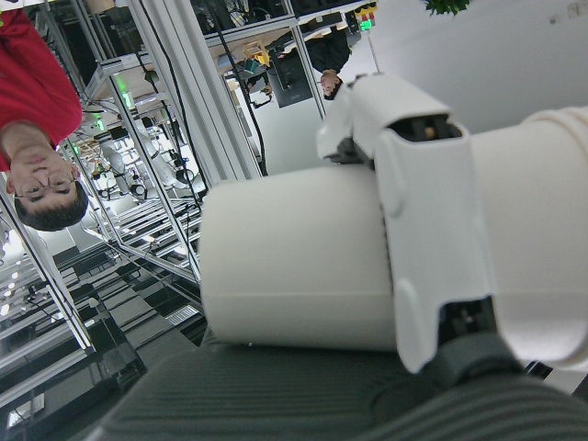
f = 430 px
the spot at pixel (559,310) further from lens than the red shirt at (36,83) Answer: No
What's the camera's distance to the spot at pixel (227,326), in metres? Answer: 0.111 metres
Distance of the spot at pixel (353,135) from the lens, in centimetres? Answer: 10.3 centimetres
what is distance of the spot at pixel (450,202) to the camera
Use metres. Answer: 0.079 metres
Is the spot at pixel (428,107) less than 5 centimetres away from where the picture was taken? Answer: No
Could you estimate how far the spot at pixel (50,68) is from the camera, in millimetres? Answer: 1265 millimetres
